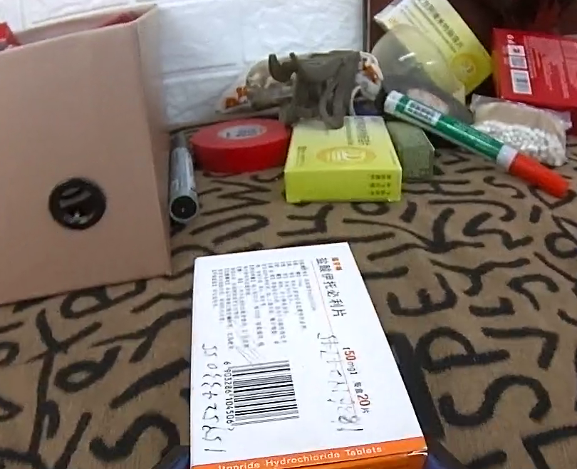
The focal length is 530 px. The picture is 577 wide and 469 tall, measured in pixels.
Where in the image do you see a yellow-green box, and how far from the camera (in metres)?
(344, 166), 0.303 metres

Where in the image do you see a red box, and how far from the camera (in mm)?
(568, 77), 418 mm

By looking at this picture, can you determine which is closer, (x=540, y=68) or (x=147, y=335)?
(x=147, y=335)

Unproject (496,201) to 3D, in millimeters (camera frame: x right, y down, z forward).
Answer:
(127, -24, 311)

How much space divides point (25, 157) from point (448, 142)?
292 millimetres

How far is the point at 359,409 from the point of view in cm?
14.0

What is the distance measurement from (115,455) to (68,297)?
0.11 meters

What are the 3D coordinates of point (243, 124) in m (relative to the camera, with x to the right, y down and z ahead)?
(-0.034, -0.085, 0.403)

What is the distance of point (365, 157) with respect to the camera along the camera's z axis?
313mm

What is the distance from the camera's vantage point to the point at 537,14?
1.469 feet

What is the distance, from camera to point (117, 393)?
0.597 feet

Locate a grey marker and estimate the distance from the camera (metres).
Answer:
(182, 184), 0.307 metres

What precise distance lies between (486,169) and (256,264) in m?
0.21

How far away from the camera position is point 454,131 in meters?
0.35

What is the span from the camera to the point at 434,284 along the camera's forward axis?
0.770 ft

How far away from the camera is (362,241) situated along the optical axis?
0.885 feet

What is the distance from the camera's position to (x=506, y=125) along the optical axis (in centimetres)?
36.4

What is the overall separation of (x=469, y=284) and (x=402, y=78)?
23.9 centimetres

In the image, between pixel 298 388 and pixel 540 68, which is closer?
pixel 298 388

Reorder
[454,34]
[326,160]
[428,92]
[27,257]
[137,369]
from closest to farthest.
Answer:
[137,369] → [27,257] → [326,160] → [428,92] → [454,34]
